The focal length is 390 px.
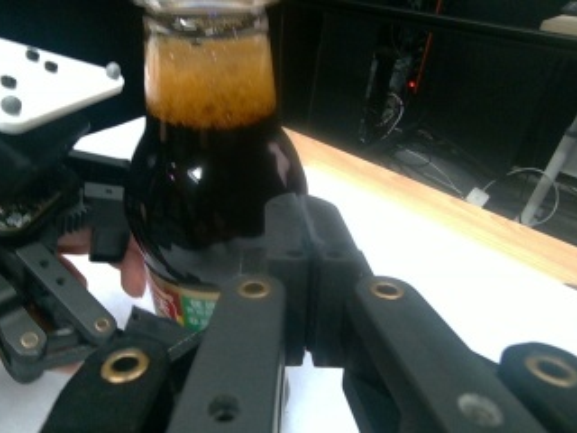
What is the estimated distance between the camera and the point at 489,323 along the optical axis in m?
0.298

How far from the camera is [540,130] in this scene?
4.931ft

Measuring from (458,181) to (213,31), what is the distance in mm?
1868

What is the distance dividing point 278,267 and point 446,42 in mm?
1965

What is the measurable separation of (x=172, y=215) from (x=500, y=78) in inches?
70.22

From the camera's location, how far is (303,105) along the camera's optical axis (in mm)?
1558

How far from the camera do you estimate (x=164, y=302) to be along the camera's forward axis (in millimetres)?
142

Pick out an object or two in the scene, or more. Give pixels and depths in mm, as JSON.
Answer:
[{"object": "bottle", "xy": [206, 181], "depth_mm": 117}]

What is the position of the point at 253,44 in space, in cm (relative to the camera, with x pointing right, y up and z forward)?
(-1.0, 4.8, 10.9)

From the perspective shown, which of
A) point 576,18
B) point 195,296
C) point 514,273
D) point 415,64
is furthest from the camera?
point 415,64

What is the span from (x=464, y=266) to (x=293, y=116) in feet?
4.325

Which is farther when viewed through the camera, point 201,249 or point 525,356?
point 201,249

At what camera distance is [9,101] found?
0.108 meters

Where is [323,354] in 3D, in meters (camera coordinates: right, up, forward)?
(0.007, -0.030, 0.085)

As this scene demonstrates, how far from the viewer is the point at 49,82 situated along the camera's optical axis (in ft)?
0.407

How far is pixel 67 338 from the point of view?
130 millimetres

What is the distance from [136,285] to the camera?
20.9 centimetres

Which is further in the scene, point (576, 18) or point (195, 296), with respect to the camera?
point (576, 18)
